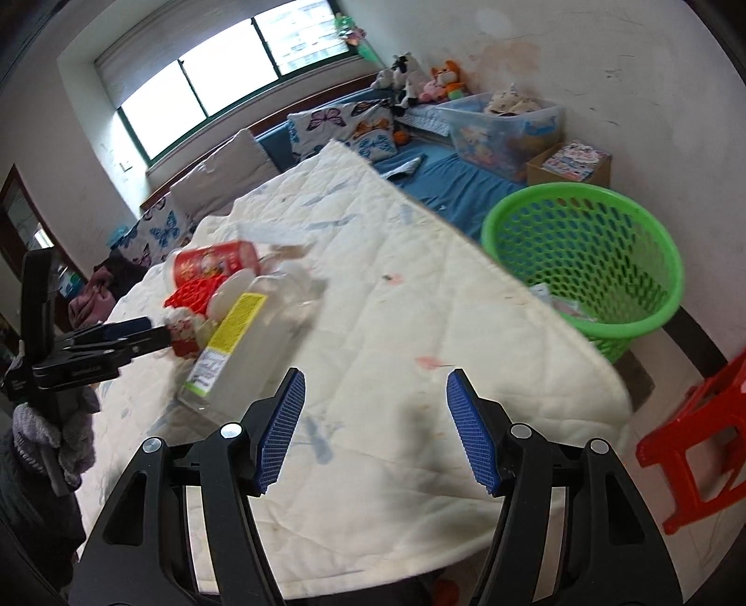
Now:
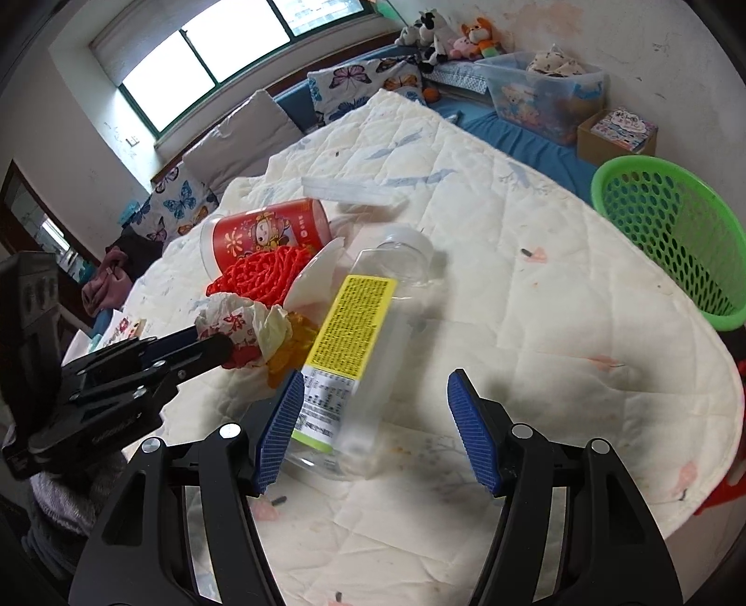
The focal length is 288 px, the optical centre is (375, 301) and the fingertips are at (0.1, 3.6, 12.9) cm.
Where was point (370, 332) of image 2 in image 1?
[242, 327]
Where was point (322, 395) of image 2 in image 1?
[210, 364]
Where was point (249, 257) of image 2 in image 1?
[193, 281]
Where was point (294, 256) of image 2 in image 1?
[220, 281]
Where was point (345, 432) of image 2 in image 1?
[216, 385]
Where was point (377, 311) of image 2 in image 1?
[250, 315]
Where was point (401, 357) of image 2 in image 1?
[278, 352]
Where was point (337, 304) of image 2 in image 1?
[232, 311]
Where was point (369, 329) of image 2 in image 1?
[242, 325]
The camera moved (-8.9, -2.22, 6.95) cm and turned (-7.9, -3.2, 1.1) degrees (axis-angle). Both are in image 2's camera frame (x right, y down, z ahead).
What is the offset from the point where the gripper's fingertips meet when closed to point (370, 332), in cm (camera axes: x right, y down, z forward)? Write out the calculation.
In image 1: (242, 327)
Lens distortion: too large to triangulate
Depth by eye ≈ 14.4 cm
Right of the camera = (x − centre x) × depth ÷ focal length = (370 − 375) × 14.4 ÷ 288 = -0.2 cm
Down from the camera = (y − centre y) × depth ÷ focal length = (332 − 301) × 14.4 ÷ 288 = 1.6 cm
From the fingertips = (right, down, depth) − fingertips = (-0.2, 1.6, 14.4) − (0.1, 3.6, 12.9) = (-0.3, -2.0, 1.5) cm
Between the fingers? no
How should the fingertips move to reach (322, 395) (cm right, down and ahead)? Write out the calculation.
In image 1: (210, 364)
Lens distortion: too large to triangulate
Depth by eye ≈ 13.2 cm
Right of the camera ≈ -2.5 cm
Down from the camera ≈ 4.6 cm
From the fingertips = (right, down, depth) − fingertips = (-2.5, 4.6, 13.2) − (0.1, 3.6, 12.9) = (-2.6, 1.0, 0.3) cm
Between the fingers? maybe
